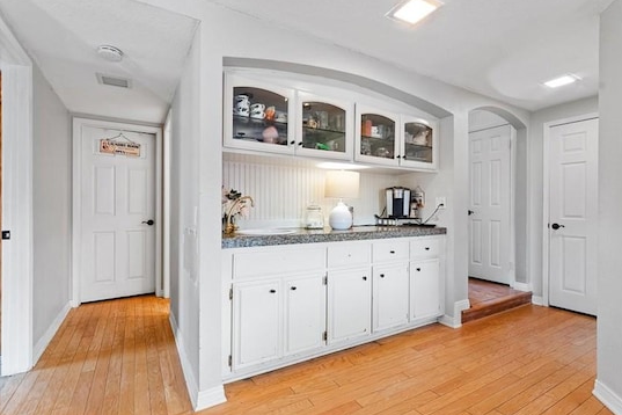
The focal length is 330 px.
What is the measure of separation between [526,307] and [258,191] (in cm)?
324

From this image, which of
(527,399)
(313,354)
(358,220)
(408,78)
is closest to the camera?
(527,399)

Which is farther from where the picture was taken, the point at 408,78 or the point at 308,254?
the point at 408,78

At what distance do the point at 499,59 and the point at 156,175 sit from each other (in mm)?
3704

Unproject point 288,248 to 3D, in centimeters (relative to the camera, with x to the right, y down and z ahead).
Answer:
(-15, 27, 220)

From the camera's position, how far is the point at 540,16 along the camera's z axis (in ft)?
6.41

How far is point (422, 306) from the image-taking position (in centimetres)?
296

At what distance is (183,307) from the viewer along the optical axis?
2.45m

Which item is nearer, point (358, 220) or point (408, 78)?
point (408, 78)

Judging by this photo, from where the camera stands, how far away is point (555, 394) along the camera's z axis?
77.3 inches

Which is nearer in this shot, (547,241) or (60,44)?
(60,44)

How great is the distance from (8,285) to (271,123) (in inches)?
79.9

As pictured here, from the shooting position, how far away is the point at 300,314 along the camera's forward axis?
2.25 m

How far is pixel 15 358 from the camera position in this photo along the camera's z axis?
220cm

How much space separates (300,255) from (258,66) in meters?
1.31

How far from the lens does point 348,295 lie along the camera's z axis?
2.47 m

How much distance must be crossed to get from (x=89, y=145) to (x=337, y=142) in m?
2.89

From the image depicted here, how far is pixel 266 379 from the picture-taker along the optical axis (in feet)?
7.01

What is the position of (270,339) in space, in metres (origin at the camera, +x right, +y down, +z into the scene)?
(-0.26, 0.85, 2.14)

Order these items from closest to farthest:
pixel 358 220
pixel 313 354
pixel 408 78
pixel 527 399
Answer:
pixel 527 399 → pixel 313 354 → pixel 408 78 → pixel 358 220

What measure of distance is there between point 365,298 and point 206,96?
1.82 meters

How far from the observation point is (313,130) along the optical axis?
8.22ft

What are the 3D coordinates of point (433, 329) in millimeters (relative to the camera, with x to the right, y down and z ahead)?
(1120, 1111, 2988)
